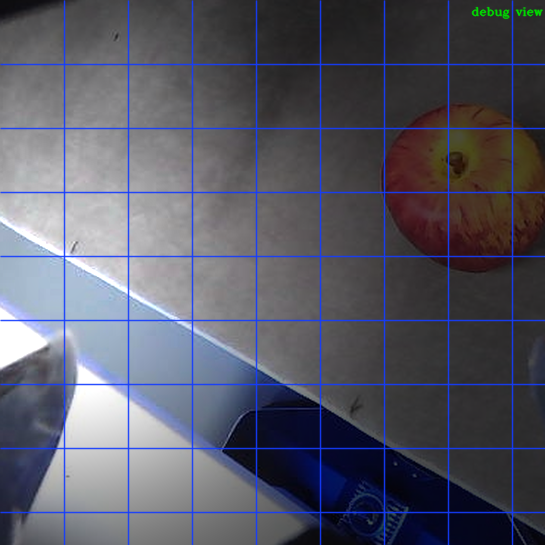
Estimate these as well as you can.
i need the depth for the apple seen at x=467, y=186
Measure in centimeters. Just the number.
27.2
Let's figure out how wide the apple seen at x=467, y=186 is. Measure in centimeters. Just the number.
6.6
